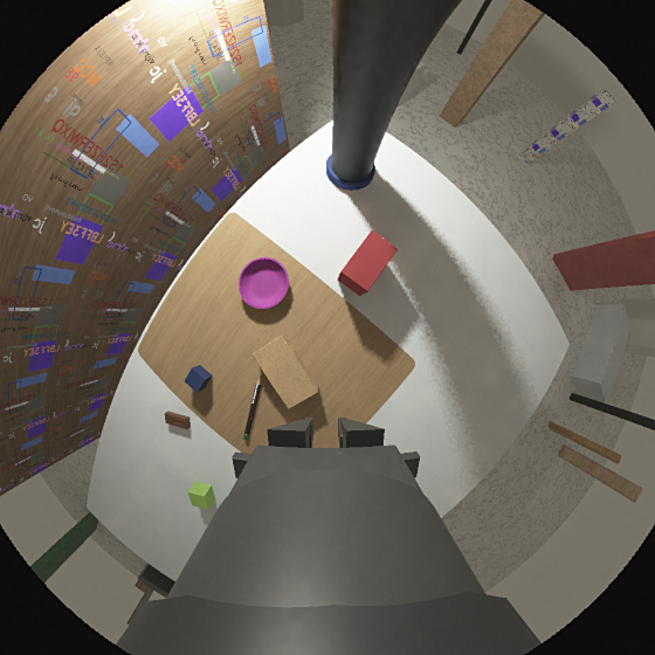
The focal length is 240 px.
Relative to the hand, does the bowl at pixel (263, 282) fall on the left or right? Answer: Left.
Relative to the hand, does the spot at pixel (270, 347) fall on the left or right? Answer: Left.
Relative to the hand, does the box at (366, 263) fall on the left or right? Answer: Right.
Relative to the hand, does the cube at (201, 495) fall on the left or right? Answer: Left.
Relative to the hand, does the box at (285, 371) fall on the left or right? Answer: Left.
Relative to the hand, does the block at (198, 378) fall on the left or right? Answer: Left.
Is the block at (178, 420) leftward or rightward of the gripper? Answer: Should be left.
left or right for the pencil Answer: That's left.
